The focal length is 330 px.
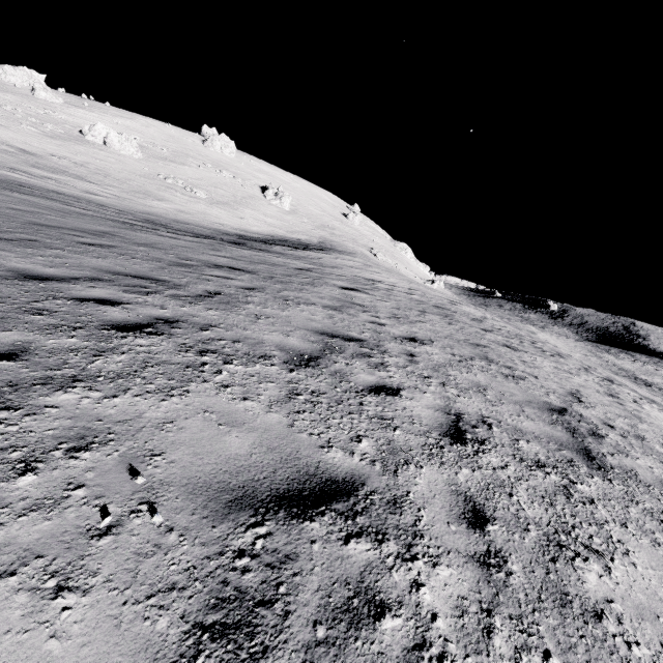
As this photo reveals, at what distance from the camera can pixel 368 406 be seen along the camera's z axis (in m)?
3.89

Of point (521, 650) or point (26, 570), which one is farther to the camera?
point (521, 650)

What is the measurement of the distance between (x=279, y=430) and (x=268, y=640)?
155 cm

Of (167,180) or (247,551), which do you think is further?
(167,180)

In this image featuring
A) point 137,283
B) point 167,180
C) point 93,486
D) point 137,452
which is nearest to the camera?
point 93,486

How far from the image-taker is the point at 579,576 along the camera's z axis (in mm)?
2396

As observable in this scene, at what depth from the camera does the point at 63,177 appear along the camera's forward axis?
28.6m

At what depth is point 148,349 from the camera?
3598mm

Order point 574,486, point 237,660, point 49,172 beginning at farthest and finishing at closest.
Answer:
point 49,172 → point 574,486 → point 237,660

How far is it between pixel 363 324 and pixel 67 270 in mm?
5725

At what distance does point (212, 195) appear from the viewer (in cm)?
4669

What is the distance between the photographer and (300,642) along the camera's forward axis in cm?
148

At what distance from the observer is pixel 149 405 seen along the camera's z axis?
2.69 metres

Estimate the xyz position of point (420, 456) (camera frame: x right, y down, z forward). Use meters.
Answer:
(0.86, 1.22, 3.23)

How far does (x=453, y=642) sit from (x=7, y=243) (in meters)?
8.67

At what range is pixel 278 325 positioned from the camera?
5.75 metres

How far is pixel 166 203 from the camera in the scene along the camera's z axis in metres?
35.2

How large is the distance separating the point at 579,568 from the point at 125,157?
56.3 m

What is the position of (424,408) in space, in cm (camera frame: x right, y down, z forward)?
(121, 101, 434)

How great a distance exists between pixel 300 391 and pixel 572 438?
432cm

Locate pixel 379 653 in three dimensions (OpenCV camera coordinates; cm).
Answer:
(22, 149, 154)

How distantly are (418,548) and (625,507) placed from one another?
118 inches

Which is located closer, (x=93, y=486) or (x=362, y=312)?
(x=93, y=486)
